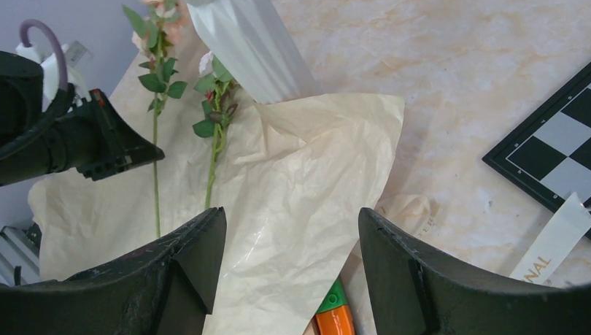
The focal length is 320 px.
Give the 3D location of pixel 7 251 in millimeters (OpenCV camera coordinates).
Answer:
(-555, 162, 604)

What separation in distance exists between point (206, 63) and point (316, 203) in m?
0.31

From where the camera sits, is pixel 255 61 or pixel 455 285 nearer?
pixel 455 285

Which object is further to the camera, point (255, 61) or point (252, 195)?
point (252, 195)

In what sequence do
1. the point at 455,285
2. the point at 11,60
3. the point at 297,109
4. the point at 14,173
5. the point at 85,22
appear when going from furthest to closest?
the point at 85,22 → the point at 297,109 → the point at 14,173 → the point at 11,60 → the point at 455,285

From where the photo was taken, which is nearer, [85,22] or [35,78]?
[35,78]

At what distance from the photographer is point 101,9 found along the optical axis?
0.67 metres

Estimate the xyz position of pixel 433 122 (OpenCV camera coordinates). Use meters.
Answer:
(0.167, -0.055, 0.379)

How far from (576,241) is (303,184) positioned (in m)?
0.26

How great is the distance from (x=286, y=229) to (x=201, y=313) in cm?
25.5

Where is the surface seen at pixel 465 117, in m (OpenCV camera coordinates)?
(0.199, -0.059, 0.367)

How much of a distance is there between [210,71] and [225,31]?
23.4cm

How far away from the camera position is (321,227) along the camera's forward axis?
347mm

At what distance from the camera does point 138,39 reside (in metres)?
0.52

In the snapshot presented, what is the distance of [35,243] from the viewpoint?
0.60 m

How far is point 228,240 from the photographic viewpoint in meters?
0.39

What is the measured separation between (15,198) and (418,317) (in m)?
0.83

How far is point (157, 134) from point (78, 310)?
56.2cm

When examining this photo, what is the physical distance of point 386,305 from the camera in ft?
0.34

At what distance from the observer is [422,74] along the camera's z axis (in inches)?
16.15

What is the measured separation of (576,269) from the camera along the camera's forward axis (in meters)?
0.28

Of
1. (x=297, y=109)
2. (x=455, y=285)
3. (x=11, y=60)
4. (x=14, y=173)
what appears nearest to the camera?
(x=455, y=285)

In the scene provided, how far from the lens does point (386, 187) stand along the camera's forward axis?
371mm
